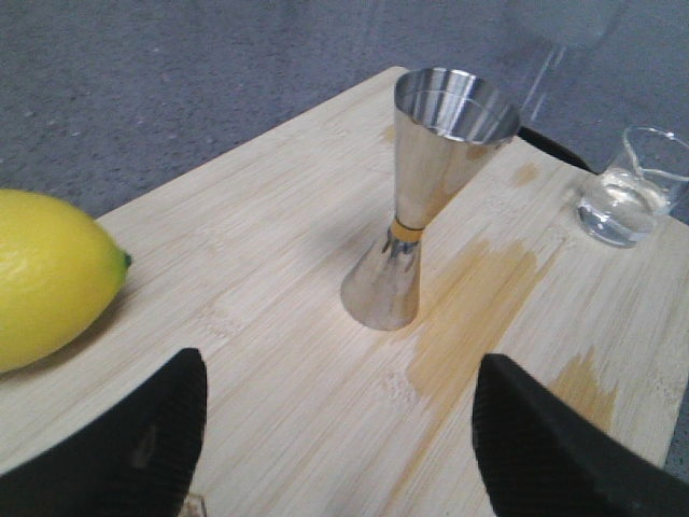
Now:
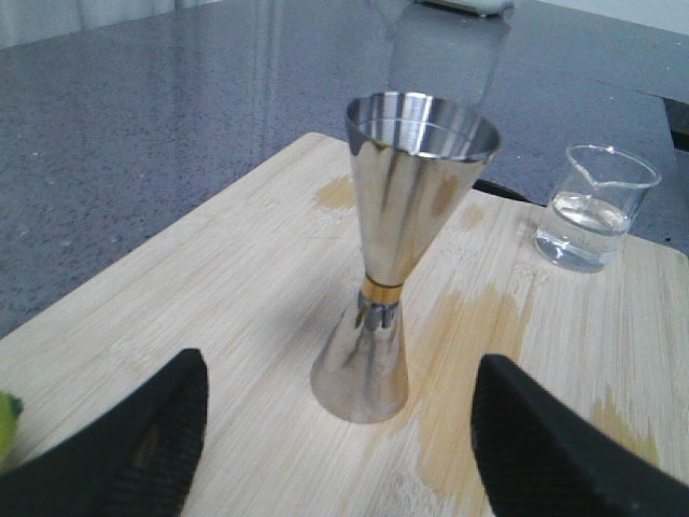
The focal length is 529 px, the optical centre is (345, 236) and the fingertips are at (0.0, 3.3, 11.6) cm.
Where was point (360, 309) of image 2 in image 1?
[386, 241]
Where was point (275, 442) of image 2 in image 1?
[304, 325]
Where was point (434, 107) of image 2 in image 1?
[475, 85]
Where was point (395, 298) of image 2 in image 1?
[415, 239]
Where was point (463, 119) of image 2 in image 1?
[497, 100]
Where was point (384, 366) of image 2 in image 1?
[398, 290]
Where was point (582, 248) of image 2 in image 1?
[621, 223]
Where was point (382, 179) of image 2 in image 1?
[414, 147]
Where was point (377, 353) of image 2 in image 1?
[394, 278]
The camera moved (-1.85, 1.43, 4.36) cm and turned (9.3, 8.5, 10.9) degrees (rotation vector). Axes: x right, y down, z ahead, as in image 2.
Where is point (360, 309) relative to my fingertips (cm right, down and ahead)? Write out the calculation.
Same point in image 1: (386, 241)
Lens distortion: small
Corrected for the turn = (386, 241) rotated by (-9.3, -8.5, -10.9) degrees = (316, 327)
Parallax in x = 316 - 360 = -44 px
Pixels from centre = 316 - 345 = -29 px
Depth = (focal length * move right - pixels from centre * move ahead) / parallax = (529 * (-1.85) - (-29) * 4.36) / (-44) = (-978.65 - (-126.44)) / (-44) = -852.21 / (-44) = 19.4 cm
Right of the camera = (x - centre x) * depth / focal length = (360 - 345) * 19.4 / 529 = 0.6 cm
Down from the camera = (y - centre y) * depth / focal length = (309 - 236) * 19.4 / 529 = 2.7 cm
Offset = (right, down, depth) - fingertips = (0.6, 2.7, 19.4) - (0.0, 3.3, 11.6) = (0.6, -0.6, 7.8) cm
If I closed now, would that point be between the fingertips? no
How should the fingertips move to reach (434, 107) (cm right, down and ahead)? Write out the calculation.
Same point in image 1: (475, 85)
Lens distortion: small
Corrected for the turn = (475, 85) rotated by (-9.3, -8.5, -10.9) degrees = (370, 163)
Parallax in x = 370 - 434 = -64 px
Pixels from centre = 370 - 345 = 25 px
Depth = (focal length * move right - pixels from centre * move ahead) / parallax = (529 * (-1.85) - 25 * 4.36) / (-64) = (-978.65 - 109) / (-64) = -1087.65 / (-64) = 17.0 cm
Right of the camera = (x - centre x) * depth / focal length = (434 - 345) * 17.0 / 529 = 2.9 cm
Down from the camera = (y - centre y) * depth / focal length = (107 - 236) * 17.0 / 529 = -4.1 cm
Offset = (right, down, depth) - fingertips = (2.9, -4.1, 17.0) - (0.0, 3.3, 11.6) = (2.9, -7.4, 5.4) cm
If I closed now, would that point be between the fingertips? no
